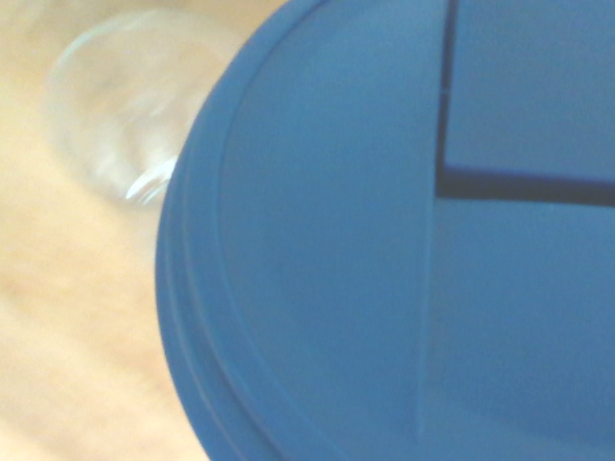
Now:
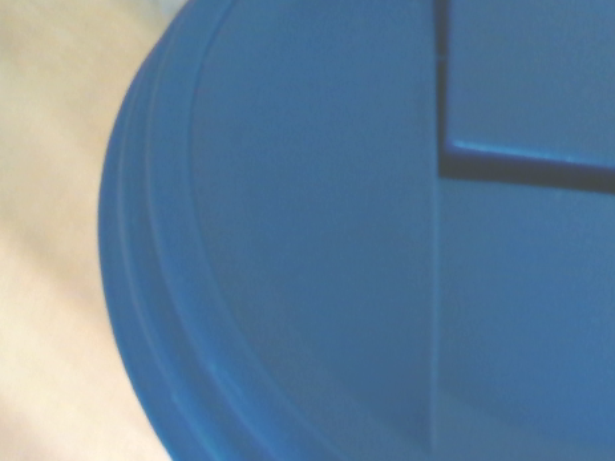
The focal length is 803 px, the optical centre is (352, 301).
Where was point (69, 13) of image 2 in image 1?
[88, 235]
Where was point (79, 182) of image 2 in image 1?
[108, 379]
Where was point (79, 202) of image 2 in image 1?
[110, 398]
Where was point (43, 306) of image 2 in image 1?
out of view
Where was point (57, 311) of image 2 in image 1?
out of view
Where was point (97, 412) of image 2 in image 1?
out of view
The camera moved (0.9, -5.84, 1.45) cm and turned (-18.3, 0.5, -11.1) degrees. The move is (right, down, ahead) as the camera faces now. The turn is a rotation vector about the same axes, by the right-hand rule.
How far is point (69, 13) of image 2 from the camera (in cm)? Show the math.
Match in image 1: (88, 235)
Lens distortion: small
Without the rotation = (88, 235) rotated by (18.3, -0.5, 11.1) degrees = (101, -97)
Shift in y = -97 - 13 = -110 px
Pixels from centre = -97 - 301 = -398 px
Depth = (focal length * move down - pixels from centre * move ahead) / shift = (803 * (-5.84) - (-398) * 1.45) / (-110) = (-4689.52 - (-577.1)) / (-110) = -4112.42 / (-110) = 37.4 cm
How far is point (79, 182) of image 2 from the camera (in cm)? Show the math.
Match in image 1: (108, 379)
Lens distortion: small
Without the rotation = (108, 379) rotated by (18.3, -0.5, 11.1) degrees = (108, 69)
Shift in y = 69 - 182 = -113 px
Pixels from centre = 69 - 301 = -232 px
Depth = (focal length * move down - pixels from centre * move ahead) / shift = (803 * (-5.84) - (-232) * 1.45) / (-113) = (-4689.52 - (-336.4)) / (-113) = -4353.12 / (-113) = 38.5 cm
